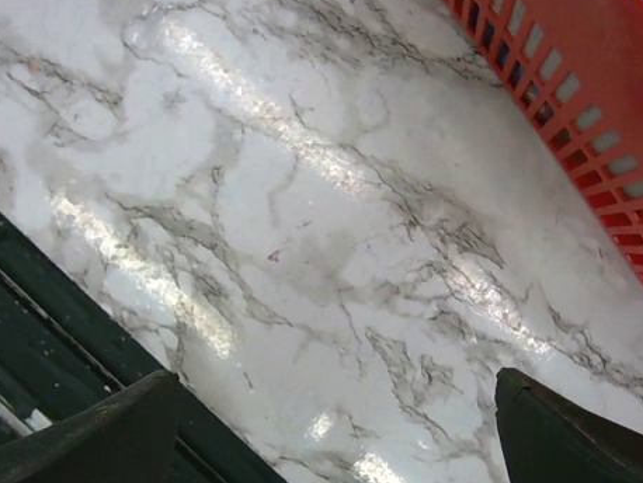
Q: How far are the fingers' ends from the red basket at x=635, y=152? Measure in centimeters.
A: 18.9
